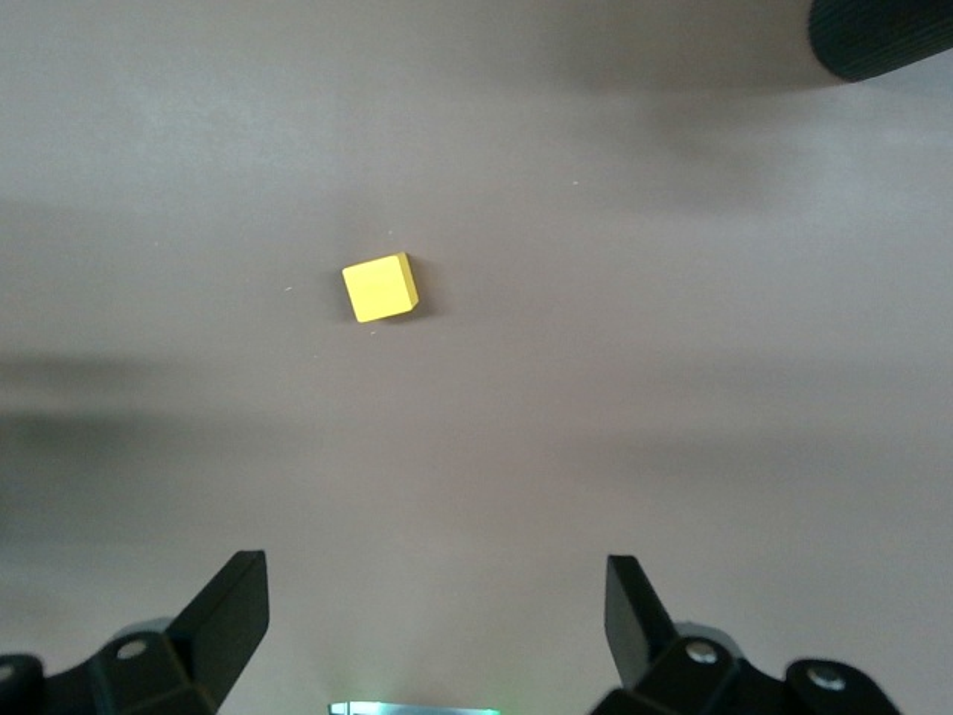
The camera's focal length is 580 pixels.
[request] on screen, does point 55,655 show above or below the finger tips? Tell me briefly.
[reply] In the image, point 55,655 is below the finger tips.
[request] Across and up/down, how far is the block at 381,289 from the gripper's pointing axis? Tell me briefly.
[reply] Shift 7.0 centimeters left and 8.1 centimeters up.
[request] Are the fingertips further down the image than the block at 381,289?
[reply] Yes.
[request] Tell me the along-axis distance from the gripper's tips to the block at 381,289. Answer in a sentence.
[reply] The forward offset of the block at 381,289 from the gripper's fingertips along the gripper's axis is 34.2 centimeters.
